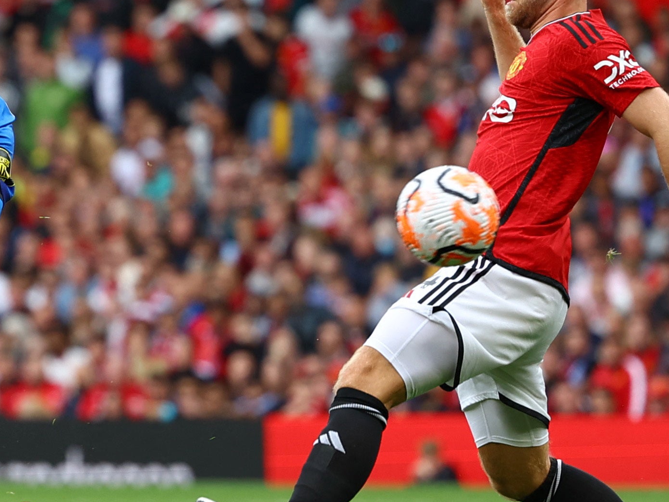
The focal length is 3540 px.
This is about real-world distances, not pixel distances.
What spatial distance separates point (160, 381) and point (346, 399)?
2164 centimetres

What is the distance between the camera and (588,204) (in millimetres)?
31716

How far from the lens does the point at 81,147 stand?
36243 mm

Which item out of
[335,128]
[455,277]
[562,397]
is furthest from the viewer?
[335,128]

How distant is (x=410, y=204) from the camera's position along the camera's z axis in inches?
422

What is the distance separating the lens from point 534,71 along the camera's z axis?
11.4 m

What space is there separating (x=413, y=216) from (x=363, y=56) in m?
25.1

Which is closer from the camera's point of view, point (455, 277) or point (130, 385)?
point (455, 277)

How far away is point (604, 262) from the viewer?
1231 inches

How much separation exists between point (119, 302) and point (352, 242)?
240 cm

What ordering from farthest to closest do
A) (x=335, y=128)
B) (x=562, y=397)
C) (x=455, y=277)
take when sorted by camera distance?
1. (x=335, y=128)
2. (x=562, y=397)
3. (x=455, y=277)

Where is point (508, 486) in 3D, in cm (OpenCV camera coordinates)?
(58, 79, 1189)

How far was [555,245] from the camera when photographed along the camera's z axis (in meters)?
11.2

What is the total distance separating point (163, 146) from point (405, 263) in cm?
475

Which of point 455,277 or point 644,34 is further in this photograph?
point 644,34

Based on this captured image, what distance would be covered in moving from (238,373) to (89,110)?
256 inches

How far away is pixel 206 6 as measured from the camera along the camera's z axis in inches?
1479

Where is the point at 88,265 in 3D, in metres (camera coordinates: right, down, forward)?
(-2.41, 0.15, 34.63)

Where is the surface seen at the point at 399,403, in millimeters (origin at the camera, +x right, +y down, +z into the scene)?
(198, 463, 10741)

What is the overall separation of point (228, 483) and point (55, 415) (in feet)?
9.81

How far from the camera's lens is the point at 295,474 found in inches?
1185

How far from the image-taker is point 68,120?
36.7m

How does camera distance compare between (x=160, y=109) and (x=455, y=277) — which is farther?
(x=160, y=109)
